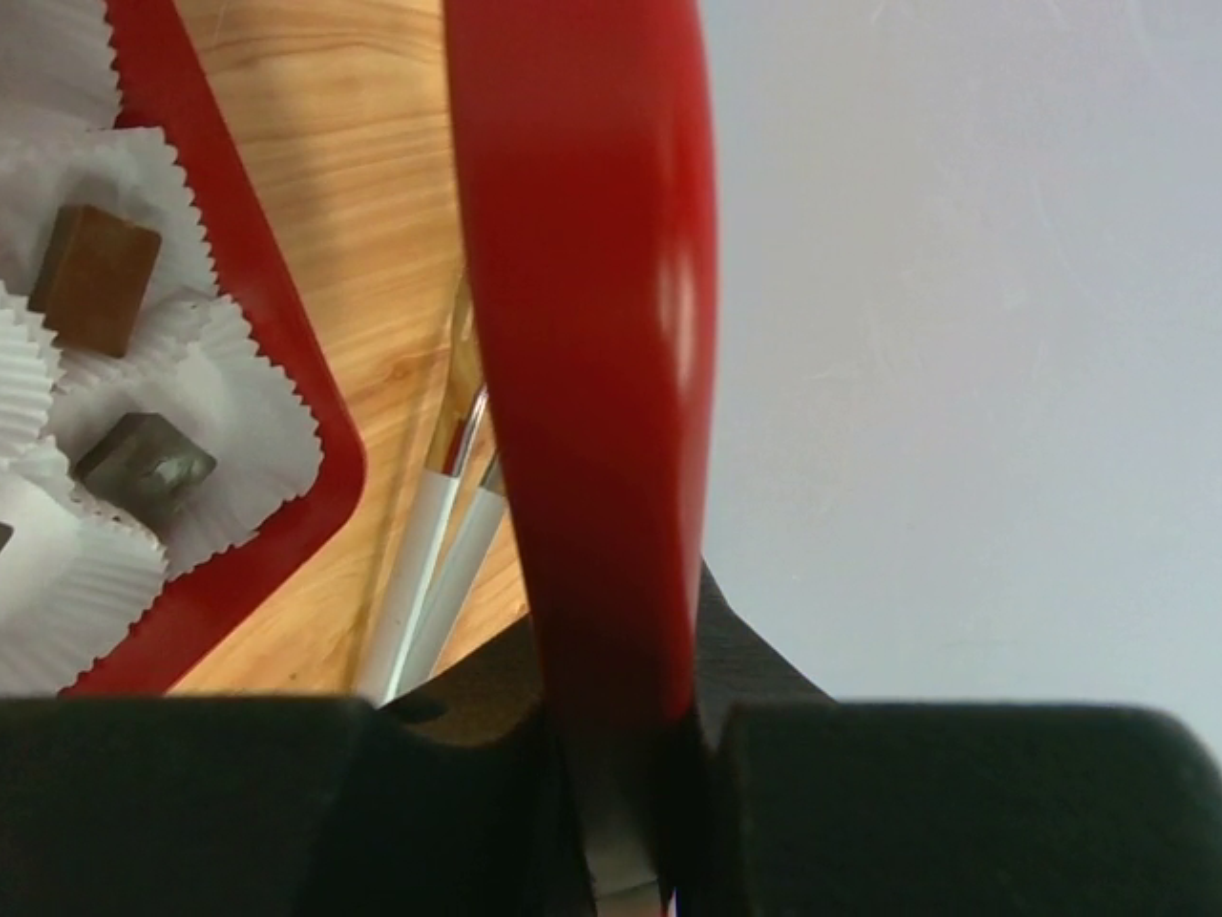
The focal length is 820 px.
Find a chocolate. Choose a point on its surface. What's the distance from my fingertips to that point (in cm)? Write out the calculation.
Where the fingertips would meet: at (645, 562), depth ≈ 14.9 cm
Chocolate: at (86, 295), depth ≈ 21.3 cm
Forward = object depth - fingertip depth = 21.3 - 14.9 = 6.4 cm
Right of the fingertips ≈ -14.9 cm
Down from the fingertips ≈ -6.1 cm
Total distance = √(forward² + right² + down²) = √(6.4² + (-14.9)² + (-6.1)²) = 17.3 cm
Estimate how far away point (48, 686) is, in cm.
21.6
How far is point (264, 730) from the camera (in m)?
0.03
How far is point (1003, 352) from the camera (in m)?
0.46
